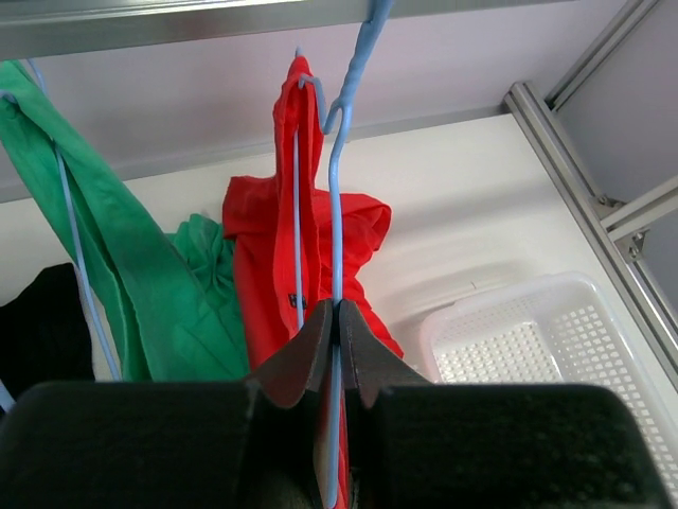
Could you check which is nearer to the camera, the surface at <583, 339> or the surface at <94, 182>?
[A] the surface at <583, 339>
[B] the surface at <94, 182>
[B]

Between the surface at <94, 182> and the surface at <360, 230>, how far is it?
[A] 218 mm
[B] 346 mm
[C] 137 mm
[D] 549 mm
[B]

Check: the surface at <60, 246> nearer than 800 mm to camera?
[A] No
[B] Yes
[B]

Is the surface at <88, 442> more in the foreground than the surface at <51, 334>?
[A] No
[B] Yes
[B]

Tell me the distance between the camera and the surface at <388, 208>.
[A] 611 mm
[B] 200 mm
[C] 349 mm
[D] 114 mm
[A]

depth of the surface at <360, 230>
[A] 413 mm
[B] 579 mm
[B]

